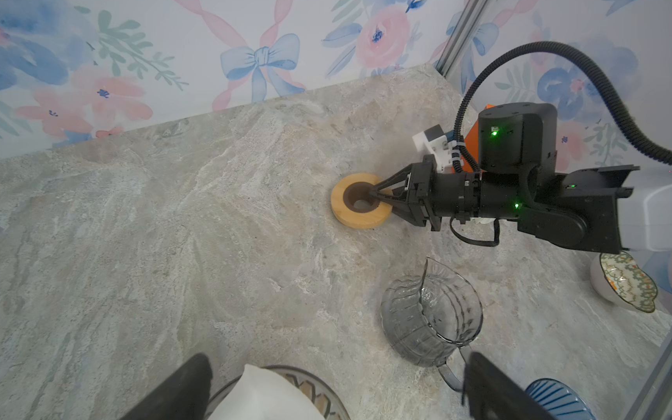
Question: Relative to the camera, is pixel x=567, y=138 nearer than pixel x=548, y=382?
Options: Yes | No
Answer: No

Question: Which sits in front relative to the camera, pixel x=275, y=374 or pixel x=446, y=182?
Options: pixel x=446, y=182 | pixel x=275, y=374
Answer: pixel x=275, y=374

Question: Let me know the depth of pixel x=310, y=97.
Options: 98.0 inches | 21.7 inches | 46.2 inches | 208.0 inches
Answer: 21.7 inches

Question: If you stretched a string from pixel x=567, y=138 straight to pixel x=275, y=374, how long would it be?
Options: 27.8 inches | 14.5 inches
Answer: 27.8 inches

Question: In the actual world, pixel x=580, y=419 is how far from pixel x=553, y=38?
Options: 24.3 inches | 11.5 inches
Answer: 24.3 inches

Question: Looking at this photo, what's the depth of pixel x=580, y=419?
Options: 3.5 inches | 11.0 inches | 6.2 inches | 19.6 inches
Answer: 11.0 inches

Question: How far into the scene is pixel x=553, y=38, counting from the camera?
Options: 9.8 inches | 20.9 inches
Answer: 20.9 inches

